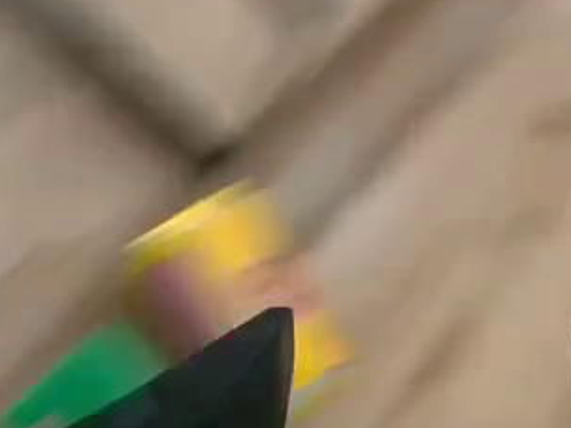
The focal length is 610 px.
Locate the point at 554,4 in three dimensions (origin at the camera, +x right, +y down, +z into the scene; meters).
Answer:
(0.199, -0.156, 0.428)

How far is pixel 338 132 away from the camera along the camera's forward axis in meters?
0.365

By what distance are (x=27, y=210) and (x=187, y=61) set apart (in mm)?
105

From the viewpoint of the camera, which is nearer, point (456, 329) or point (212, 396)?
point (212, 396)

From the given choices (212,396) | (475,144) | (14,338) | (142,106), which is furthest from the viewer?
(475,144)

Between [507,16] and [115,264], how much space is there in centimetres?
30.6

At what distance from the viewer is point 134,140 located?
1.099 ft

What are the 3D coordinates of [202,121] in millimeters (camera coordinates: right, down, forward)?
(-37, -43, 299)

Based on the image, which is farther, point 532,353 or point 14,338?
point 532,353

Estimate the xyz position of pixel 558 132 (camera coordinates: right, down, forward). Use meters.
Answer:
(0.193, -0.058, 0.407)

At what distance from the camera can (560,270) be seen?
0.387 meters

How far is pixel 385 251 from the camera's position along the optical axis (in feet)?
1.175

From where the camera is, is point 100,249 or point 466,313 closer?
point 100,249

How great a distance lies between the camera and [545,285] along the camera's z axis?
0.381m

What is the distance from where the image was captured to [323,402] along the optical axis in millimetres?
332

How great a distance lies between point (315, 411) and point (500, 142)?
0.211m

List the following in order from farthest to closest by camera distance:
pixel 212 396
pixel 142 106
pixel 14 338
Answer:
pixel 142 106 → pixel 14 338 → pixel 212 396

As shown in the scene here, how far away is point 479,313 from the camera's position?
0.366 meters

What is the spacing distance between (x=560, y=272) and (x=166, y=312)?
28.1 cm

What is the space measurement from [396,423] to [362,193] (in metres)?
0.135

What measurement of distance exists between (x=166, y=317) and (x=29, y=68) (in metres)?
0.177

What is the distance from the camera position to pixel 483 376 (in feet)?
1.175

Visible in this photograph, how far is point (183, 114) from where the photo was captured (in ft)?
0.975
